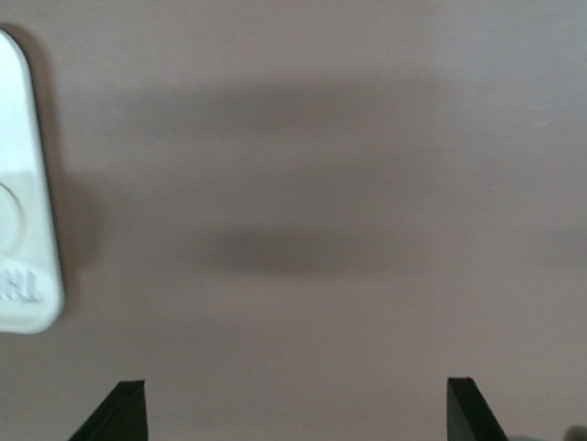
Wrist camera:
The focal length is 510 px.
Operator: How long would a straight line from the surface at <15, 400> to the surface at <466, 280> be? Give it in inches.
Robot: 15 inches
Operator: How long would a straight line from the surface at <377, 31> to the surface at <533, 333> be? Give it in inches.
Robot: 8 inches
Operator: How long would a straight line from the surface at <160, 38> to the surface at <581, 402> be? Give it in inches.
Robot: 14 inches
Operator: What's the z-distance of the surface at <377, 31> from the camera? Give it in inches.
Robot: 12 inches
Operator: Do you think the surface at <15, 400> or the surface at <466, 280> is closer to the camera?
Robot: The surface at <466, 280>
